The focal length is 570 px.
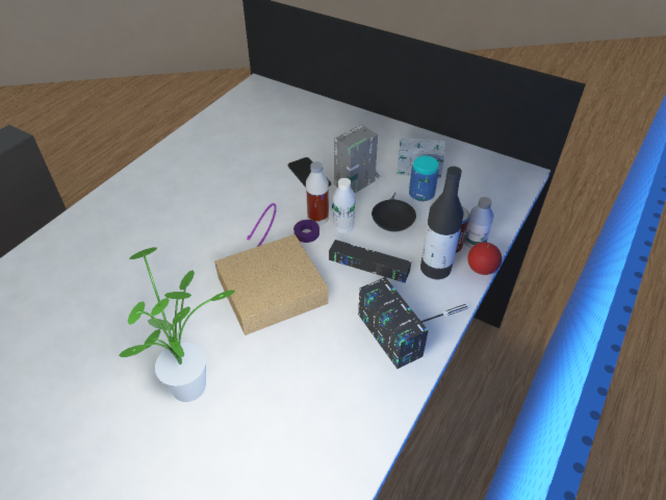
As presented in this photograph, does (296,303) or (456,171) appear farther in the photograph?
(296,303)

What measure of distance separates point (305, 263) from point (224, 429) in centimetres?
41.5

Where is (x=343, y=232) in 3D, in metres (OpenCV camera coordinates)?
(0.028, -0.045, 1.491)

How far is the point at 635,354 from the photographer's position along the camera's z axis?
7.026 feet

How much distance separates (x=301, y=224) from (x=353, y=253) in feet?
0.586

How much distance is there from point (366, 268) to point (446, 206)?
10.40 inches

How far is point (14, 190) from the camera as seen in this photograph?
2.245m

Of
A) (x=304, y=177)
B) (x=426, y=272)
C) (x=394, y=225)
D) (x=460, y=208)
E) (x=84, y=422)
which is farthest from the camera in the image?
(x=304, y=177)

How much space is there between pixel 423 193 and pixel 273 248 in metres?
0.451

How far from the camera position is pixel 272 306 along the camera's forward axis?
124.7 cm

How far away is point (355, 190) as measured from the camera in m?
1.592

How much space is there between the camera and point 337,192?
141.7 cm

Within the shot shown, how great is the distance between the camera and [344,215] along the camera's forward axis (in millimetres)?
1445

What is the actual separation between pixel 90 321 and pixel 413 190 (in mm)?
874

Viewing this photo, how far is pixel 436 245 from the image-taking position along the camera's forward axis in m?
1.301

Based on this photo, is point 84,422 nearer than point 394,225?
Yes

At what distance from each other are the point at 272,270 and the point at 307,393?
0.987ft

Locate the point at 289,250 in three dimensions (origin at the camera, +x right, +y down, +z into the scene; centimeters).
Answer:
(-10.3, 0.1, 136.4)

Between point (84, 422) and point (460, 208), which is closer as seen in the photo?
point (84, 422)

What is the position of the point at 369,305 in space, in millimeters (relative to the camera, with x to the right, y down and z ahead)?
(79, 118, 1219)

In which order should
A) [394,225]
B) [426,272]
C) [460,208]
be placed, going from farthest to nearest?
[394,225], [426,272], [460,208]

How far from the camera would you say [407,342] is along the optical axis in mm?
1148

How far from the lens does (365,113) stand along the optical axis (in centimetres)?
187.9
